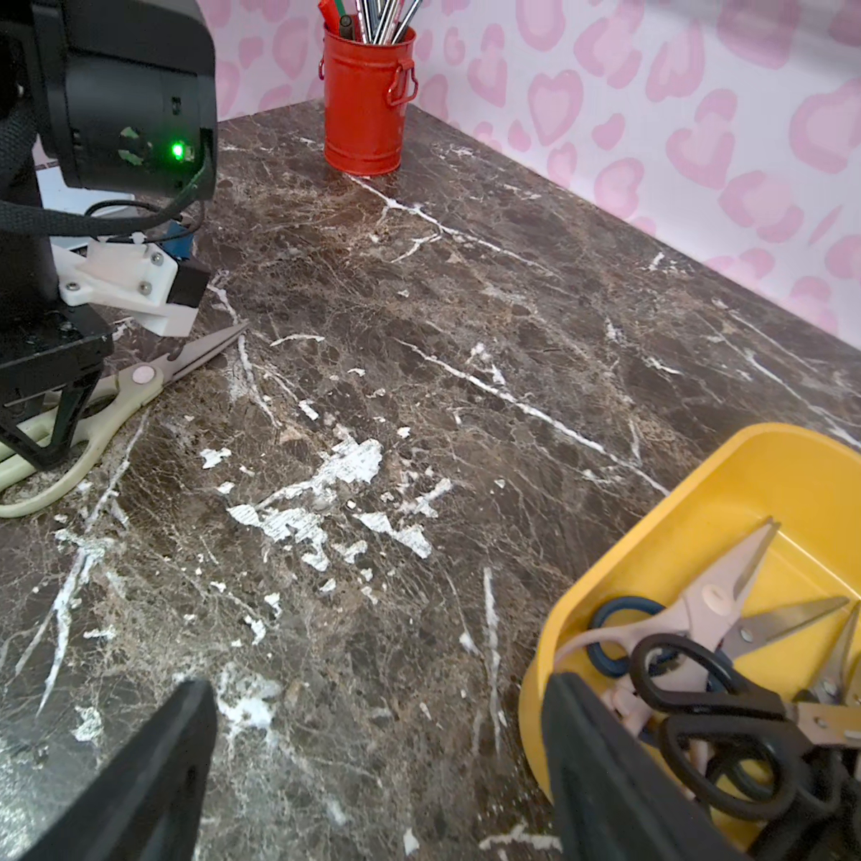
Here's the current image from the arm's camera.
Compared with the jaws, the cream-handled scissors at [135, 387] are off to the left.
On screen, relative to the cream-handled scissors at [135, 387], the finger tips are lower.
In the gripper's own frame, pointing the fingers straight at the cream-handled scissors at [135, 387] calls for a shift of 160 mm to the left and 31 mm down.
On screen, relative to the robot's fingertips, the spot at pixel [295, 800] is lower.
